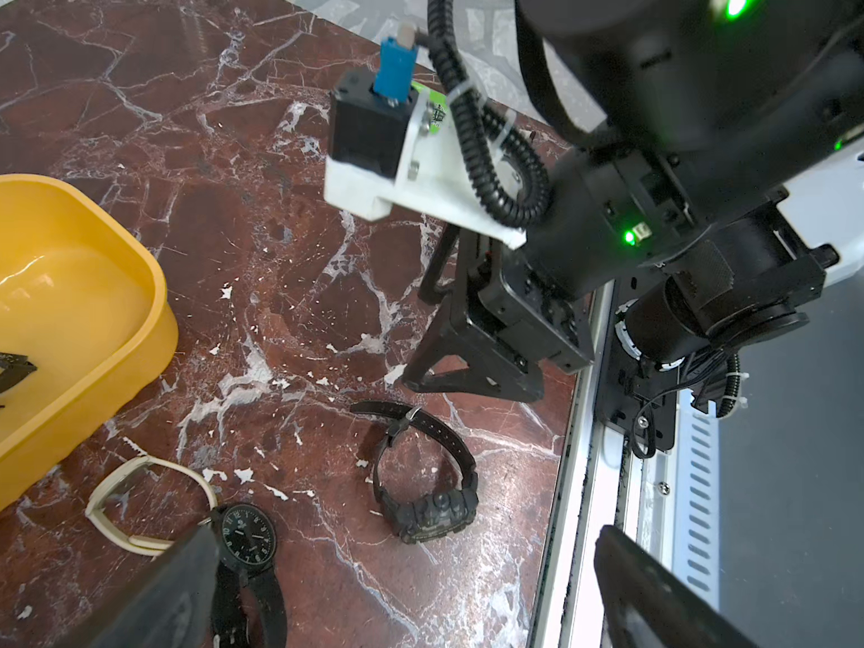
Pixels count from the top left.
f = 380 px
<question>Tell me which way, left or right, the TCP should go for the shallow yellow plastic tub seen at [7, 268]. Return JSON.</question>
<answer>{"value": "left"}</answer>
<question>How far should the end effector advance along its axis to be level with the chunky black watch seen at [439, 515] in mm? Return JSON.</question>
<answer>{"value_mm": 95}</answer>
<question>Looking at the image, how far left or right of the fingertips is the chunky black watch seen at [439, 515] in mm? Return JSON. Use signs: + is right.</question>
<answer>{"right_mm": 18}</answer>
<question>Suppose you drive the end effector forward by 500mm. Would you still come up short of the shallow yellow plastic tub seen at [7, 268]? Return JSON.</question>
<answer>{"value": false}</answer>
